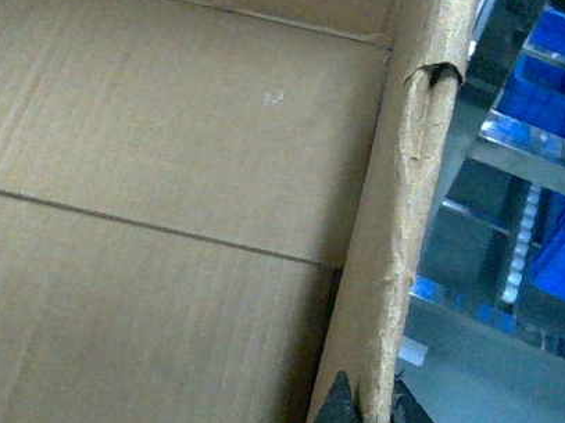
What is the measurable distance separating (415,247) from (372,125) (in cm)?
22.0

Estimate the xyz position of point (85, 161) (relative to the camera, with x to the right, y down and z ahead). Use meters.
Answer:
(-0.099, -0.025, 0.291)

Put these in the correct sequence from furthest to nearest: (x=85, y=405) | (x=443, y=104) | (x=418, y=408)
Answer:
1. (x=85, y=405)
2. (x=443, y=104)
3. (x=418, y=408)

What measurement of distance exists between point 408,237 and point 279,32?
25.9 cm

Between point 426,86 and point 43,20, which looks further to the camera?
point 43,20

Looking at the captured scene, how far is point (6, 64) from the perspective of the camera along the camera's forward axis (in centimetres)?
31.6

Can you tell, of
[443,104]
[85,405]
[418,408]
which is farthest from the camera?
[85,405]

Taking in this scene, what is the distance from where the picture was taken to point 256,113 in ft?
1.01

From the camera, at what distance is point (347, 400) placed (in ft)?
0.27

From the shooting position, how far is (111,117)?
11.94 inches

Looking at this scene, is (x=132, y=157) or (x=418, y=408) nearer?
(x=418, y=408)

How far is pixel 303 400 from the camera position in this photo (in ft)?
0.80

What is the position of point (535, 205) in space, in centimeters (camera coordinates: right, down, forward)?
(51.3, -1.1, 110.6)

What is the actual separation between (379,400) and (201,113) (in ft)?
0.81

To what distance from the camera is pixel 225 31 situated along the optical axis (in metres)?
0.33

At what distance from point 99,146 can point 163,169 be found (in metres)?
0.04

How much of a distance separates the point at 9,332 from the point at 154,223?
0.267ft

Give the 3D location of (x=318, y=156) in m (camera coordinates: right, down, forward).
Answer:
(0.019, -0.029, 0.297)

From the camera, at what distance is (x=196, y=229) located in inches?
10.91

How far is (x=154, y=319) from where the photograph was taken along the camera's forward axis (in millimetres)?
258

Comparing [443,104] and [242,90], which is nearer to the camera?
[443,104]

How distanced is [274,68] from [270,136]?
43 millimetres

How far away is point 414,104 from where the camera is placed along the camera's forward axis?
0.362ft
